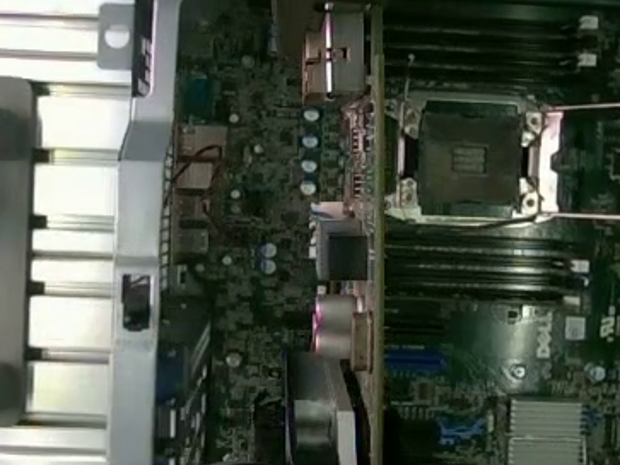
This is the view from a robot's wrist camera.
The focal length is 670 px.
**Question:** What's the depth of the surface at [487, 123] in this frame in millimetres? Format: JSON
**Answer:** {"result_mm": 384}

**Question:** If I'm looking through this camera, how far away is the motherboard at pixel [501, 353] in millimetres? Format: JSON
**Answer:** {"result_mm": 392}

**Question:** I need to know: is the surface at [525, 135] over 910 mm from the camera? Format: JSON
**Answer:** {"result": false}

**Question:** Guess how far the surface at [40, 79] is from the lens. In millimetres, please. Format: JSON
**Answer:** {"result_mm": 393}

